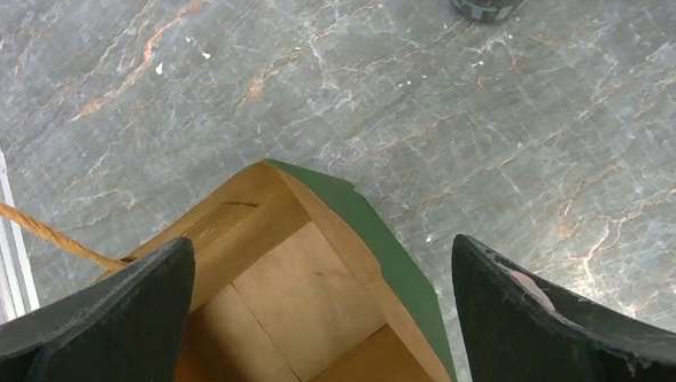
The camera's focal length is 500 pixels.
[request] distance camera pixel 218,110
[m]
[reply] 0.446 m
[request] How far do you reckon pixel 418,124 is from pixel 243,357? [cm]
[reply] 25.1 cm
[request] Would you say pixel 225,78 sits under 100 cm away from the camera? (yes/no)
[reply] yes
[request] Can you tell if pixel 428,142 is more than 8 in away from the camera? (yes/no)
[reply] yes
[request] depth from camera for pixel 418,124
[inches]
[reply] 16.5 in
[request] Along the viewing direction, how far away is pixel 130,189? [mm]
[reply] 457 mm
